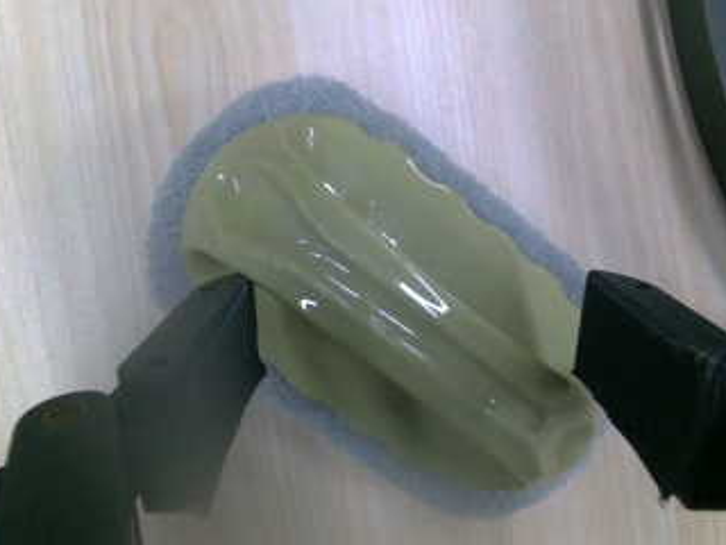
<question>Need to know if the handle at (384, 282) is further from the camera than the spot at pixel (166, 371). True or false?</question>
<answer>true</answer>
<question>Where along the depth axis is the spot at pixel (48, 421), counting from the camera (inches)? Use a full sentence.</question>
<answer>From where the picture was taken, the spot at pixel (48, 421) is about 2.5 inches away.</answer>
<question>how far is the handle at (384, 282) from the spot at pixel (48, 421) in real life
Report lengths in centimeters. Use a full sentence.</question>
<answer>The segment joining the spot at pixel (48, 421) and the handle at (384, 282) has a length of 5.6 centimeters.</answer>
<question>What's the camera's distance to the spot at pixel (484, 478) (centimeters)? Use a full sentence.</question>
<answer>The camera sees the spot at pixel (484, 478) at a depth of 12.8 centimeters.</answer>
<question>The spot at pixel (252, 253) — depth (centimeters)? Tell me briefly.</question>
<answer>The depth of the spot at pixel (252, 253) is 9.2 centimeters.</answer>
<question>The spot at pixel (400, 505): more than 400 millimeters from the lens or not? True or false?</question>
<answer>false</answer>
